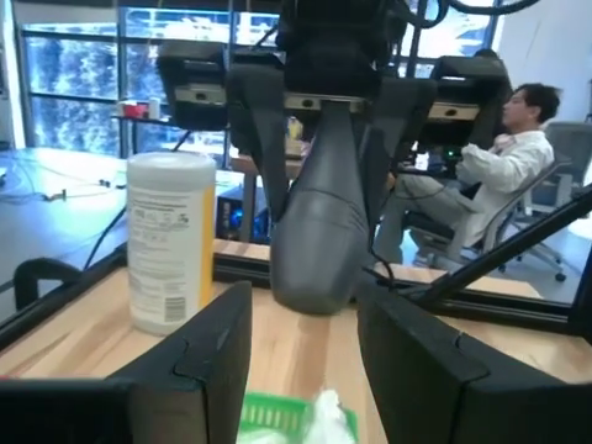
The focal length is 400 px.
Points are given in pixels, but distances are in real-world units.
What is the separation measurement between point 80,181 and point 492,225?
422.3cm

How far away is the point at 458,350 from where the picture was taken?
0.07m

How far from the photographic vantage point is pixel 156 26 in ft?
15.10

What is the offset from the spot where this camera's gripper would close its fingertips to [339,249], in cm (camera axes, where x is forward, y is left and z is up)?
(5.5, -1.4, 0.9)

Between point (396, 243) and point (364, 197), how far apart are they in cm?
227.8

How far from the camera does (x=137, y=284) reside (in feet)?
1.56

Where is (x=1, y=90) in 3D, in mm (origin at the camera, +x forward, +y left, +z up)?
(4132, 3194, 1428)

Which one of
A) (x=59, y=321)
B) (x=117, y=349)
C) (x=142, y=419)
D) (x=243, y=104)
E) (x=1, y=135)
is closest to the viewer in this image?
(x=142, y=419)

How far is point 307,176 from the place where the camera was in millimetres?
178

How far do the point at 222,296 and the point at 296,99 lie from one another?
0.520 ft

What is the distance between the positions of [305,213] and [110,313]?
0.45 meters

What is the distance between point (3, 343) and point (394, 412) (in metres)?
0.50

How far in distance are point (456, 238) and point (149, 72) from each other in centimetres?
407.5

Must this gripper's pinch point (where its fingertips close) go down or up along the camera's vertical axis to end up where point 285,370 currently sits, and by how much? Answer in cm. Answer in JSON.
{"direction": "down", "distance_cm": 14.9}

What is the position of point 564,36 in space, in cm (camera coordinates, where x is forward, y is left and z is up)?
(375.1, -243.4, 168.7)

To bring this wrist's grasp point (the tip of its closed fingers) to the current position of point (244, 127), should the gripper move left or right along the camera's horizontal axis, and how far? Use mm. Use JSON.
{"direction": "left", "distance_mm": 33}

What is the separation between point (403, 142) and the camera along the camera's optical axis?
21.5 cm

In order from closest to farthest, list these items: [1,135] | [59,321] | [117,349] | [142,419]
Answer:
[142,419], [117,349], [59,321], [1,135]

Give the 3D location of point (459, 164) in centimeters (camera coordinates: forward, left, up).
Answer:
(199.4, -79.5, 28.0)

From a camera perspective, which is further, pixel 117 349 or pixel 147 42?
pixel 147 42

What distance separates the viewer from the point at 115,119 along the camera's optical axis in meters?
4.72

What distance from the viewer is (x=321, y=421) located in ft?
0.91

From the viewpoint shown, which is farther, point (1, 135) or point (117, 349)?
point (1, 135)

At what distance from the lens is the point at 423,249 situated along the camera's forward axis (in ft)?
7.85

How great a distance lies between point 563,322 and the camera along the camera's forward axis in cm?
59.8

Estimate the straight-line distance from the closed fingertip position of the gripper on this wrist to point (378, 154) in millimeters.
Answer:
109

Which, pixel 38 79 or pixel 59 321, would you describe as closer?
pixel 59 321
